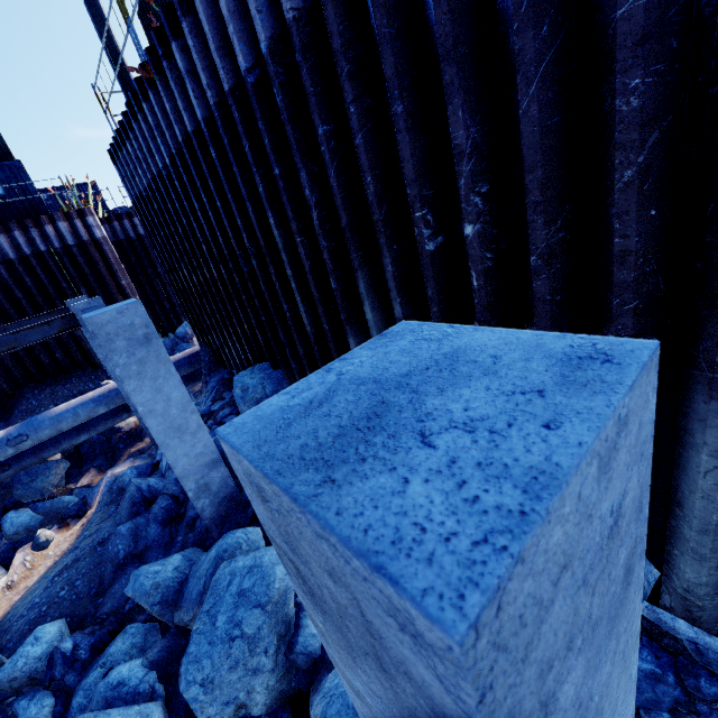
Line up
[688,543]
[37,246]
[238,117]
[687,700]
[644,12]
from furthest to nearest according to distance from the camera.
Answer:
[37,246], [238,117], [688,543], [687,700], [644,12]

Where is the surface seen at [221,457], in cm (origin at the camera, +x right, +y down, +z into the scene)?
(-224, 160, 586)

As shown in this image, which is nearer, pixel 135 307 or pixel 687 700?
pixel 687 700

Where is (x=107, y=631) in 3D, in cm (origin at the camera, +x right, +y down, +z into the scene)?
(-363, 392, 518)

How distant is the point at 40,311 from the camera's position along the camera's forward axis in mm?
14859

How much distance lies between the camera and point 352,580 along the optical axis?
465 mm

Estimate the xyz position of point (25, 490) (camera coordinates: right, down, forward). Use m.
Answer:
(-9.17, 3.62, 9.86)

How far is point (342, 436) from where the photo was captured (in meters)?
0.61

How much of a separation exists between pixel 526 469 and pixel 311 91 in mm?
3963

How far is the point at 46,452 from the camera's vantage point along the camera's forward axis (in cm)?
998

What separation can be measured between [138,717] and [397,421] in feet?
15.5

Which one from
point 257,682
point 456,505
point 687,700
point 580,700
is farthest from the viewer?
point 257,682

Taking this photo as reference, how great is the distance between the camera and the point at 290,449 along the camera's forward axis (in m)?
0.62

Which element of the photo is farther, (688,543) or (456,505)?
(688,543)

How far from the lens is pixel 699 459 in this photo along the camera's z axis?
2.34 meters

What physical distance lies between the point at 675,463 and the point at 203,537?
595 cm

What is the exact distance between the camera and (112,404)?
1034 centimetres

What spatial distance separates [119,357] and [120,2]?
6.04 metres

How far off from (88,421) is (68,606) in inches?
240

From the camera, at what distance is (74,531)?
26.9 feet

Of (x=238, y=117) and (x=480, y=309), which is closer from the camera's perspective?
(x=480, y=309)

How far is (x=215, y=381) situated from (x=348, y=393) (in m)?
9.84

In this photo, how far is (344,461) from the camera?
21.6 inches
